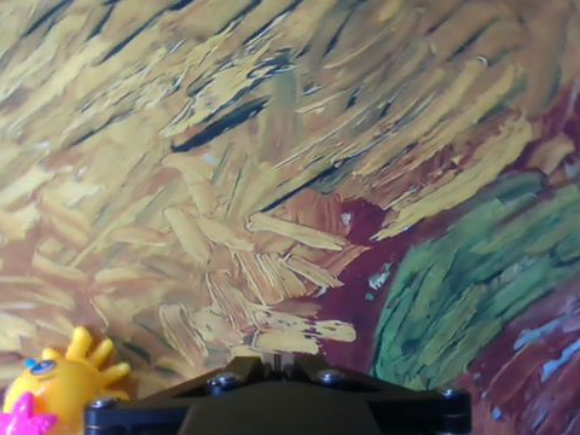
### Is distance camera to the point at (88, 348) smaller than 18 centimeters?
no

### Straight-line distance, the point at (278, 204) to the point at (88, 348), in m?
~0.137 meters

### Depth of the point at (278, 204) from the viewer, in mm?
~317 millimeters

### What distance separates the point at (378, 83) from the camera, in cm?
~31.3 centimeters

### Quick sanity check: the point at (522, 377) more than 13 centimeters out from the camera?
yes

